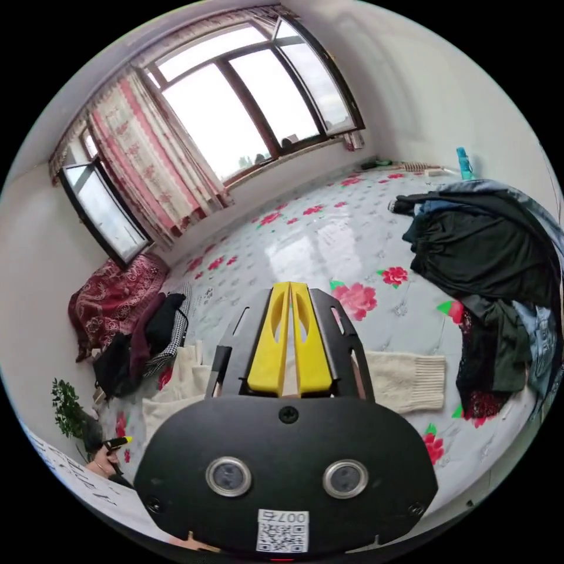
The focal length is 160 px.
proximity winner the spot at pixel 382,374 vs the spot at pixel 311,358 = the spot at pixel 311,358
the spot at pixel 163,343 range from camera = 597 mm
farther of the spot at pixel 142,262 and the spot at pixel 174,181 = the spot at pixel 142,262
the spot at pixel 141,244 ↔ the spot at pixel 322,171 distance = 2125 mm
the spot at pixel 322,171 depth estimate = 1412 mm
depth reading for the spot at pixel 141,244 = 1424 mm
